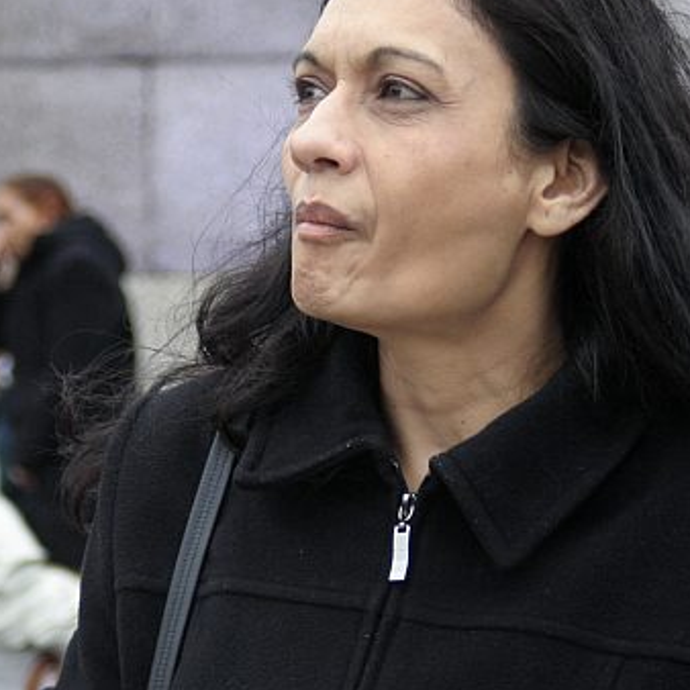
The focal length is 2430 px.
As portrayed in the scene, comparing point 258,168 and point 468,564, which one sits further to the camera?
point 258,168

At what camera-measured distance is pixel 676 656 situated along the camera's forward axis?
228 centimetres

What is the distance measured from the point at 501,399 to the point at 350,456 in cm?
18

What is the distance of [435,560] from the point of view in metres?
2.41

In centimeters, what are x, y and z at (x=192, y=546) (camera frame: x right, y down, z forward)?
(-16, 21, 253)

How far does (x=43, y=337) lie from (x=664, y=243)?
565 cm

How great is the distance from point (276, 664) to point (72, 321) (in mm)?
5630

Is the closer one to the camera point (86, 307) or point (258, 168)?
point (258, 168)

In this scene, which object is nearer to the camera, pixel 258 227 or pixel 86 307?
pixel 258 227

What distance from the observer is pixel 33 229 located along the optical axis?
27.7 ft

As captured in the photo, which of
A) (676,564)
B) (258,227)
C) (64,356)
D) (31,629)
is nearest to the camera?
(676,564)

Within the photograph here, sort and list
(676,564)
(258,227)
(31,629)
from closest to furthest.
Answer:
(676,564) < (258,227) < (31,629)

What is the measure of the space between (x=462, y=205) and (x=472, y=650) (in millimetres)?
443

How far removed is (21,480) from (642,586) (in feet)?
17.7

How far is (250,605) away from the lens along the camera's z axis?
247 cm

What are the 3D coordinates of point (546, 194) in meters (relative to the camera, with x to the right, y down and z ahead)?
(0.21, -0.15, 2.51)

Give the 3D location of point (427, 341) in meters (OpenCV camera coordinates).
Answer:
(0.09, 0.00, 2.50)

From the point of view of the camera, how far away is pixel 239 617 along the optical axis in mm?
2466

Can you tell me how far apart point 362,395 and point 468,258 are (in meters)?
0.21

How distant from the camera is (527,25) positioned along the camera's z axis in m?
2.46

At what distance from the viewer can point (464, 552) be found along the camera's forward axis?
2.41 m

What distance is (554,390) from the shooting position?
248 centimetres

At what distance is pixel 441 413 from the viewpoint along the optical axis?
253cm
